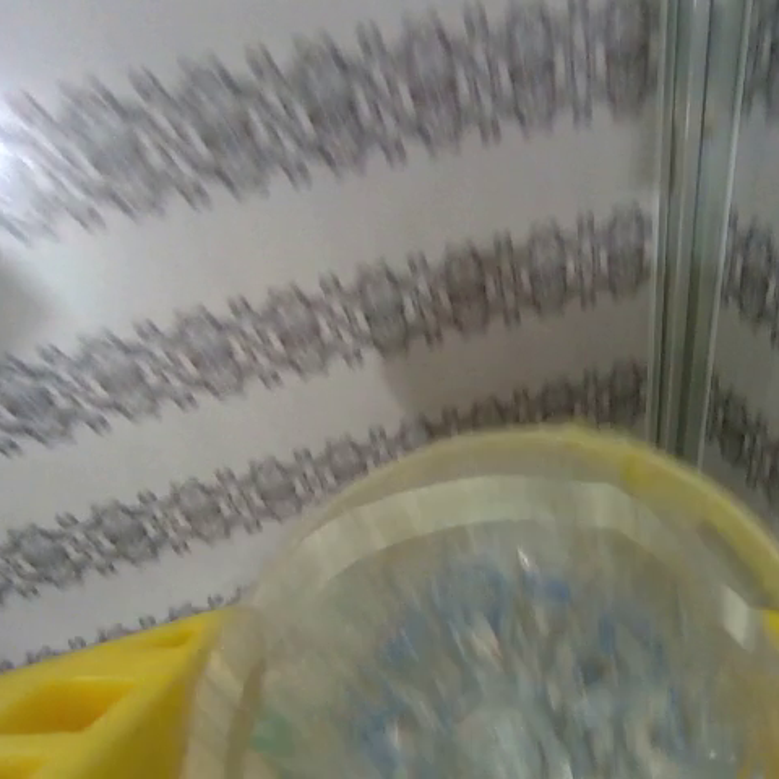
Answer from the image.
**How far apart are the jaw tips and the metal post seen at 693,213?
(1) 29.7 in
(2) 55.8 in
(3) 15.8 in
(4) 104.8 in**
(3)

